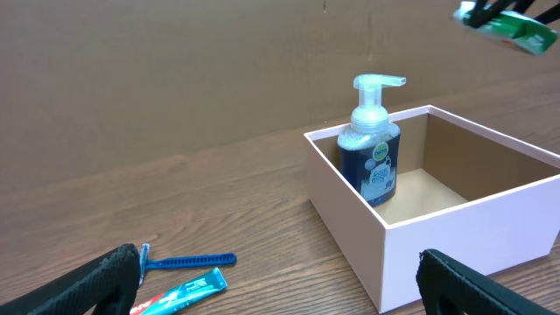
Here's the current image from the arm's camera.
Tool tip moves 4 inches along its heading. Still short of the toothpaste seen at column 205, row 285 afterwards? yes
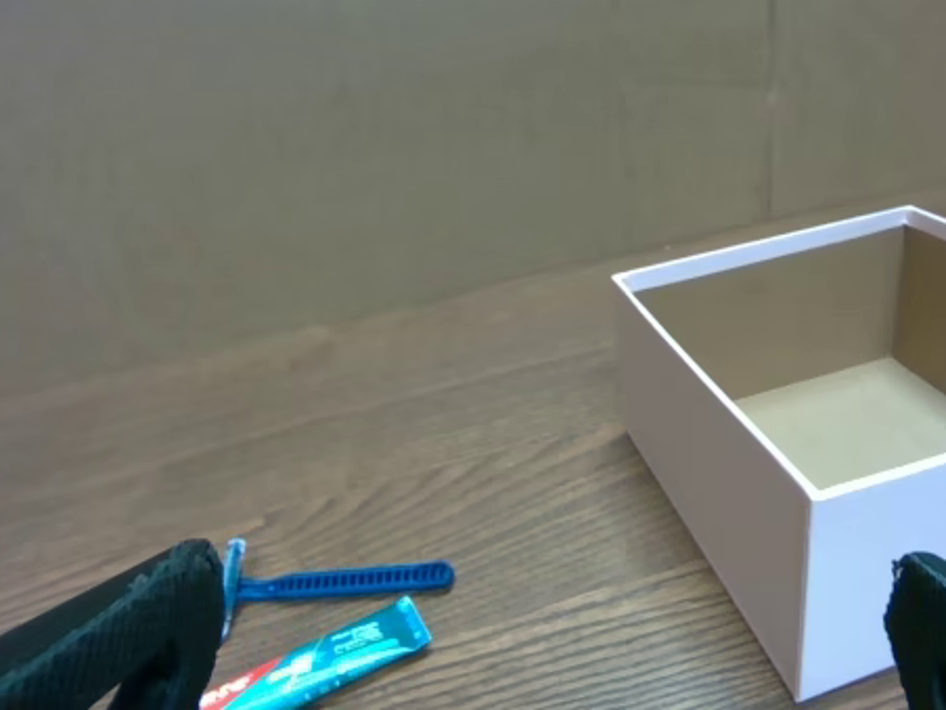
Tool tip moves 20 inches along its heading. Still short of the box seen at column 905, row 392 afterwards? no
